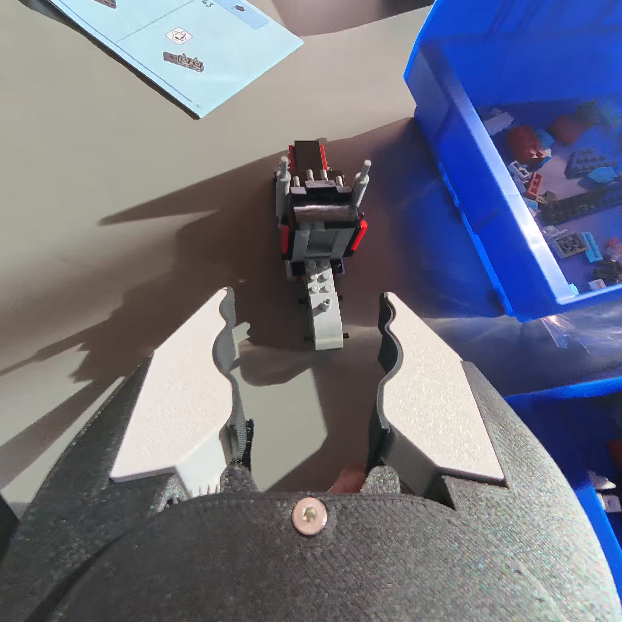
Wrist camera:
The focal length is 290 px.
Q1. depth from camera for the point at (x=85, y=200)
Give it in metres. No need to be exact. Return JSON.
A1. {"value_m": 0.19}

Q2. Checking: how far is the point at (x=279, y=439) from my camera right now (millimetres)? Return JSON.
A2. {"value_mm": 159}

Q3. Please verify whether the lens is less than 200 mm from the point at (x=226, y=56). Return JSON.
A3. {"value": false}

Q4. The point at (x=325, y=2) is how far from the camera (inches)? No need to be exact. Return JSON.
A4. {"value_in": 11}

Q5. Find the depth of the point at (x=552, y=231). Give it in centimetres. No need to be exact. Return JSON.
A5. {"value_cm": 22}

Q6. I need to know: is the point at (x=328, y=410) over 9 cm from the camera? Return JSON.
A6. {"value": true}

